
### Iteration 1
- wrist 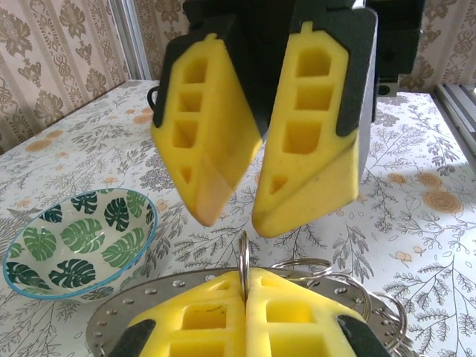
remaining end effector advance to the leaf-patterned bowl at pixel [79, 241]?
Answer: About 0.163 meters

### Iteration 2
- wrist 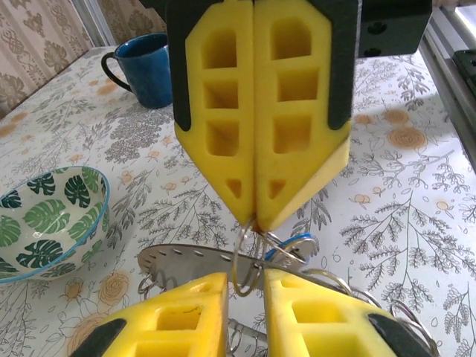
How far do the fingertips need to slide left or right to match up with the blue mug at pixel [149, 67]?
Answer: 0.130 meters left
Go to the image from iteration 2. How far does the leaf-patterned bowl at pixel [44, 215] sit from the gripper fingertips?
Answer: About 0.287 meters

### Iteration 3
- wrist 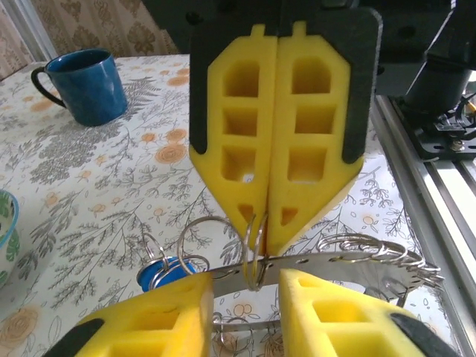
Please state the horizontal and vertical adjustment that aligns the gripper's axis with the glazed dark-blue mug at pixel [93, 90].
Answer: 0.205 meters left and 0.009 meters up

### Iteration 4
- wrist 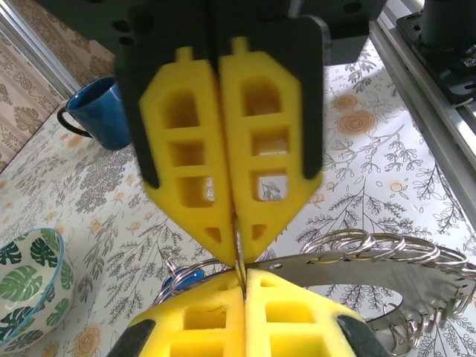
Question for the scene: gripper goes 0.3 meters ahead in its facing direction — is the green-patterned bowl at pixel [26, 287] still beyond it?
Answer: Nope
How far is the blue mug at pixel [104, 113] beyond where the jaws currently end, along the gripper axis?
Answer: About 0.341 meters
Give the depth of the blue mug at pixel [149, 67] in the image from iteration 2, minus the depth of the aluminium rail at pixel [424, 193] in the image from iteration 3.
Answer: 0.117 meters

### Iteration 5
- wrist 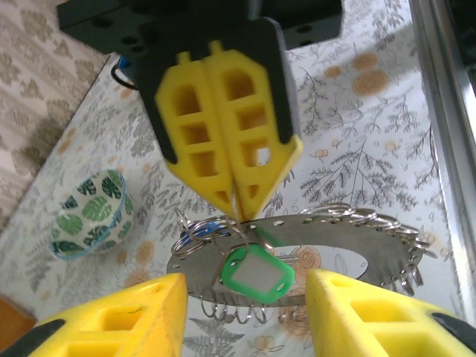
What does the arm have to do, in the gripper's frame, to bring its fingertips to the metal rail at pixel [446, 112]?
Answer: 0.197 meters right, 0.009 meters up and 0.210 meters forward
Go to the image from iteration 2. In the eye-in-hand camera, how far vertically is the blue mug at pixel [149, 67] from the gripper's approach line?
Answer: 0.036 meters up
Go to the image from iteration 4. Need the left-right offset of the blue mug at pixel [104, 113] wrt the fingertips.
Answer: 0.197 meters left
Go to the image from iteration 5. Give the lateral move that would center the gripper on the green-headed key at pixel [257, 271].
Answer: 0.004 meters right
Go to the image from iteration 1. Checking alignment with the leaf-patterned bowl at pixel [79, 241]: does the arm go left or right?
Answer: Left
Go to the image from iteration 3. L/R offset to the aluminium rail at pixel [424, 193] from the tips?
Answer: 0.180 meters right
